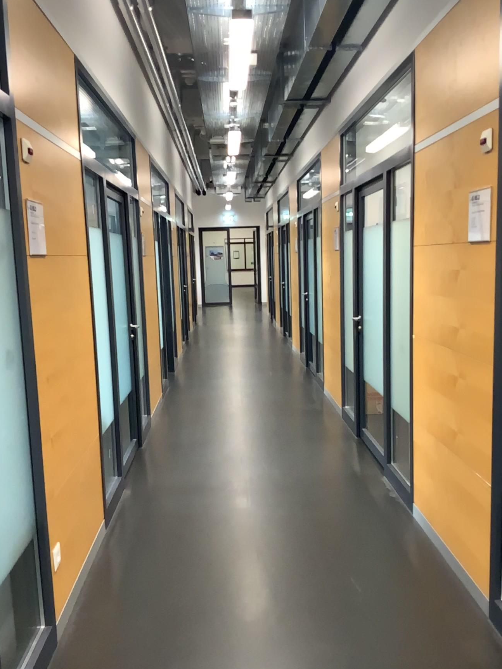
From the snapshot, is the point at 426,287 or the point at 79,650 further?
the point at 426,287

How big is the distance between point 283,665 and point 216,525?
1271 mm

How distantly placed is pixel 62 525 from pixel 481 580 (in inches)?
72.2

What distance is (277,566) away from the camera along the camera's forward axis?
3.08 metres

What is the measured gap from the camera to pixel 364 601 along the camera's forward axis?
2740 mm

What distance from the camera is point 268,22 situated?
14.7ft

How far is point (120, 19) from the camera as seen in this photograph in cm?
457

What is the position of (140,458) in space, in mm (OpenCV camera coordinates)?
(-856, 967, 4821)

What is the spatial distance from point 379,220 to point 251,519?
2.39m

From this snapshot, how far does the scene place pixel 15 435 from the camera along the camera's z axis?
2.19 m

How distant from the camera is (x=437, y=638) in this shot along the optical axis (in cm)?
245

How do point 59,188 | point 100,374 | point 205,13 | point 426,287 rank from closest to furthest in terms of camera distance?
point 59,188 < point 426,287 < point 100,374 < point 205,13

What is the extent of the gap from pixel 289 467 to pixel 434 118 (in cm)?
260

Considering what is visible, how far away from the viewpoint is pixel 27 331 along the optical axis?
7.27 feet

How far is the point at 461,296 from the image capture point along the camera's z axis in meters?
2.83

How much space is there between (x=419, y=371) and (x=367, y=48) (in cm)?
235

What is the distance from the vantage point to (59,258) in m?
2.70

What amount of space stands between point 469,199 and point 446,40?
78 centimetres

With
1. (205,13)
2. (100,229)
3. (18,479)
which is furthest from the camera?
(205,13)

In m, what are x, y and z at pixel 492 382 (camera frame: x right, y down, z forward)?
(0.96, 0.19, 2.45)

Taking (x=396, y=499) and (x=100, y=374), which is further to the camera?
(x=396, y=499)

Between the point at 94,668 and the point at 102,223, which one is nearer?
the point at 94,668

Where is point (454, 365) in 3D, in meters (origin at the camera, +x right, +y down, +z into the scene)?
(0.96, 0.15, 2.91)
